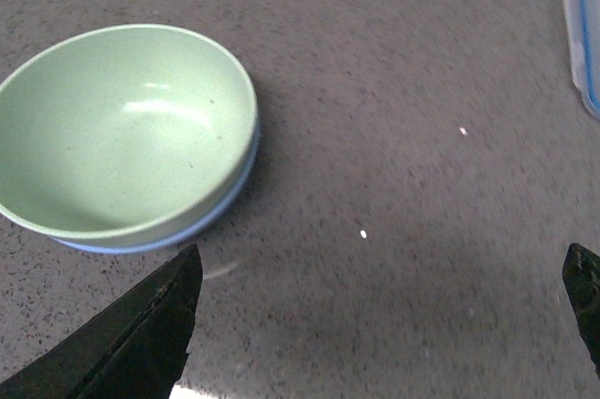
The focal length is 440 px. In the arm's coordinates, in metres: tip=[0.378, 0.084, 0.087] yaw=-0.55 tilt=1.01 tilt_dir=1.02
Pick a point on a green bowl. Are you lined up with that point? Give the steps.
Green bowl: at (118, 135)
Going straight down, the gripper lands at: (346, 334)
Error right in the picture ≈ -0.150 m
Error up in the picture ≈ 0.116 m
Picture right, in the arm's axes = (cos(yaw), sin(yaw)) = (cos(-0.55), sin(-0.55)) = (0.853, -0.523)
Picture up, in the arm's axes = (-sin(yaw), cos(yaw)) = (0.523, 0.853)
Move = error right · picture right + error up · picture up = -0.150 · (0.853, -0.523) + 0.116 · (0.523, 0.853) = (-0.067, 0.177) m
Goal = tip + move = (0.378, 0.084) + (-0.067, 0.177) = (0.311, 0.261) m
Distance to move = √((-0.067)² + 0.177²) = 0.189 m
Lined up (within 0.02 m)? 0.189 ≥ 0.02, so no
